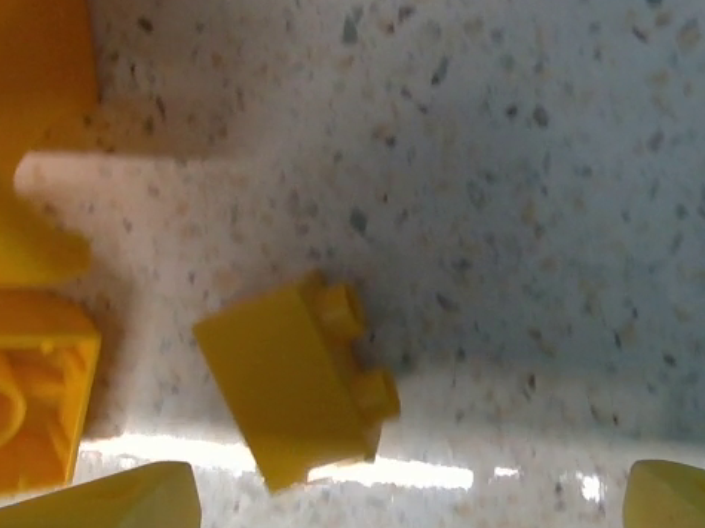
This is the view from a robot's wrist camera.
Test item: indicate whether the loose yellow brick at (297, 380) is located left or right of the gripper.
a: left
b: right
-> a
